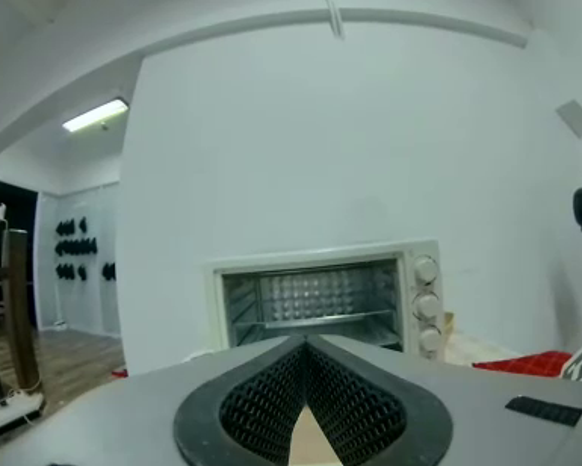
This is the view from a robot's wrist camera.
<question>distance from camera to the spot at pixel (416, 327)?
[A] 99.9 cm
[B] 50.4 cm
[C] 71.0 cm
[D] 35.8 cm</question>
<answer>D</answer>
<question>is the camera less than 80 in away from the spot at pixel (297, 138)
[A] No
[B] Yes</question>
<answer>B</answer>
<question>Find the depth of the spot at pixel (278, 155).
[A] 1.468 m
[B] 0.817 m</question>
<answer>B</answer>
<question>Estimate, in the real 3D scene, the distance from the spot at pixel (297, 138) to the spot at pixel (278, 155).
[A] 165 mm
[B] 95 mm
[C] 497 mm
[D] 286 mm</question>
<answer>B</answer>
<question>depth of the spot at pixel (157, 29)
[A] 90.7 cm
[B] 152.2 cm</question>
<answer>A</answer>
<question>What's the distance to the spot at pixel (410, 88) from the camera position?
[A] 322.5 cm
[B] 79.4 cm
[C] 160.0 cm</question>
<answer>B</answer>
